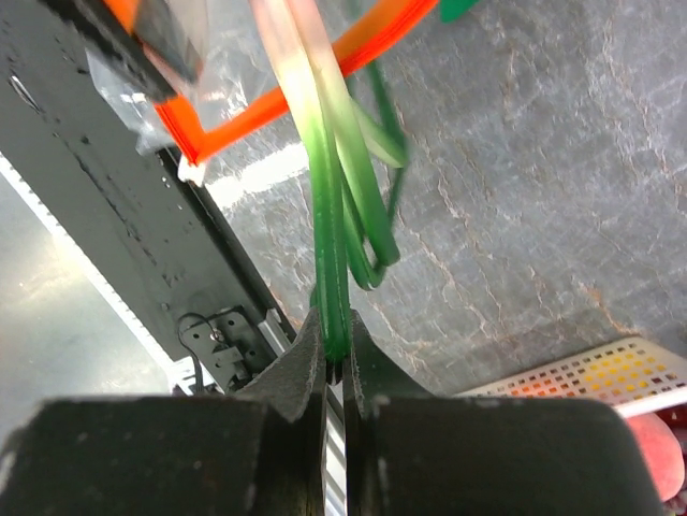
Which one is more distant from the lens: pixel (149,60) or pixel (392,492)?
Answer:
pixel (149,60)
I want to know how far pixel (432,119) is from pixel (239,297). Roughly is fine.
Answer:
approx. 9in
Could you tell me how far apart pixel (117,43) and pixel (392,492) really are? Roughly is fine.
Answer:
approx. 3in
